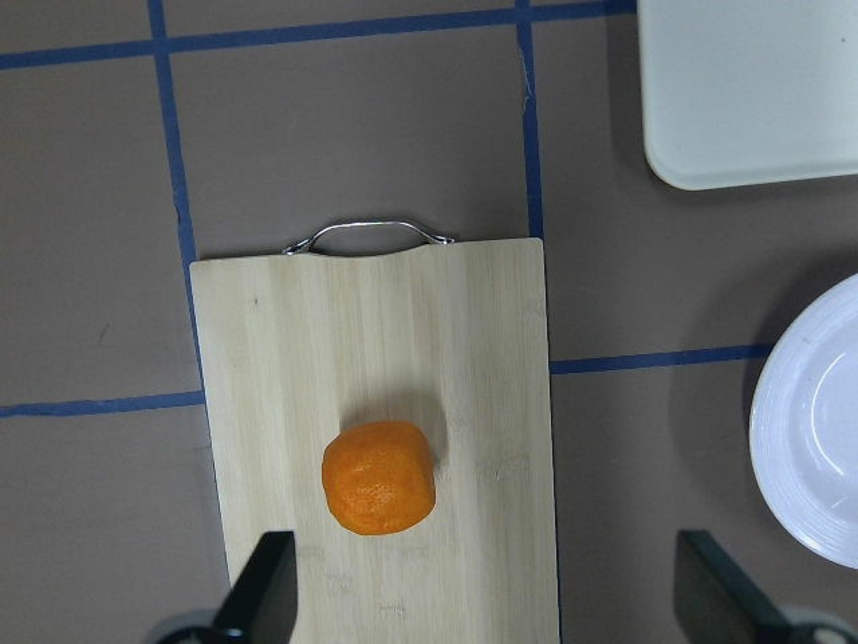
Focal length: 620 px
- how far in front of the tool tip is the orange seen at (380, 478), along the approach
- 21.0 cm.
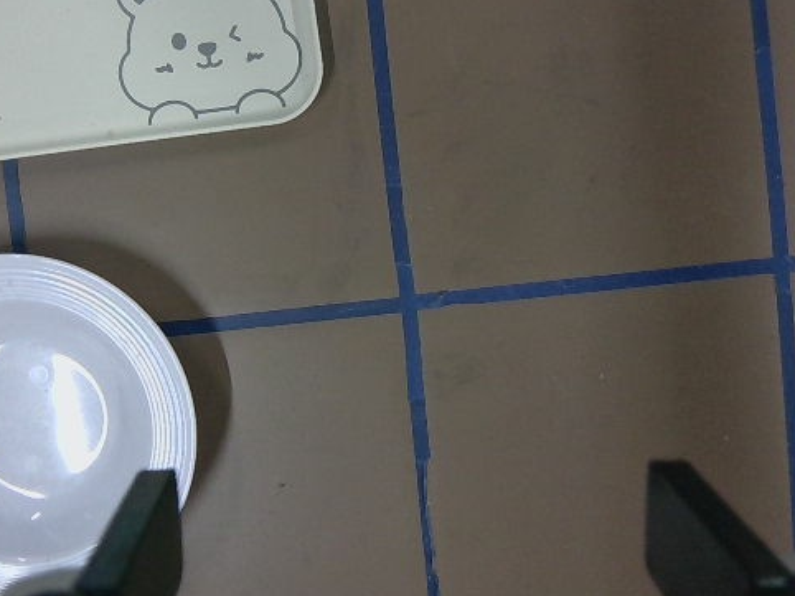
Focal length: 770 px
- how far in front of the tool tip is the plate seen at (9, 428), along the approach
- 32.5 cm.
